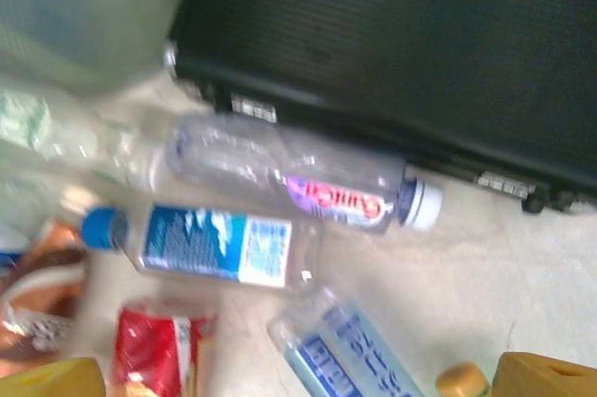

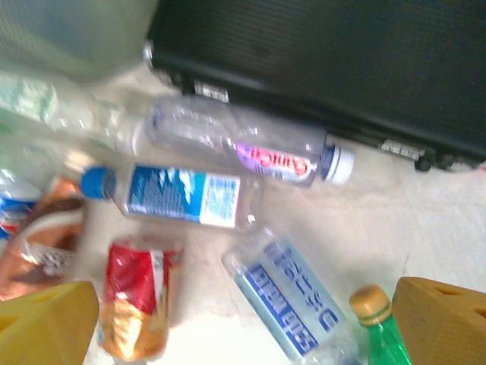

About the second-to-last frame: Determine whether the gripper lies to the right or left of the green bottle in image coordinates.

Left.

